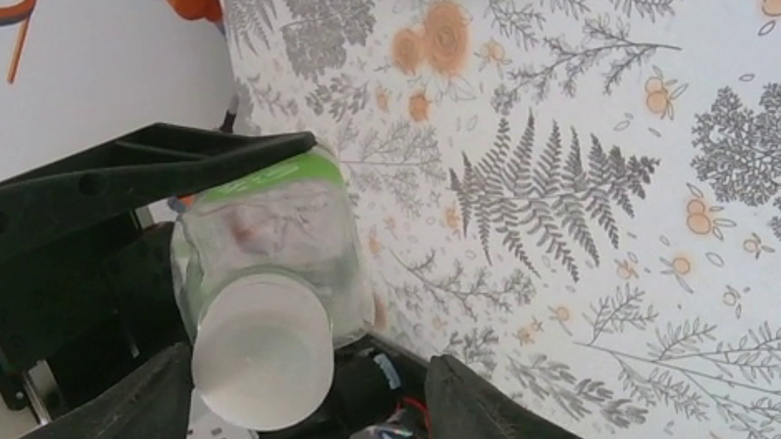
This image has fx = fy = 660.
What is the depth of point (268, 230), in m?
0.191
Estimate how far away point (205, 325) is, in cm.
14.9
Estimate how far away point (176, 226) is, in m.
0.198
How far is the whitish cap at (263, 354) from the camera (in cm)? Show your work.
Real span ≈ 3.6 cm
Edge pixels: (263, 273), (263, 431)
Span in pixels = 431 - 273 = 158 px
Depth = focal length * real span / span in pixels = 660 * 3.6 / 158 = 15.0 cm
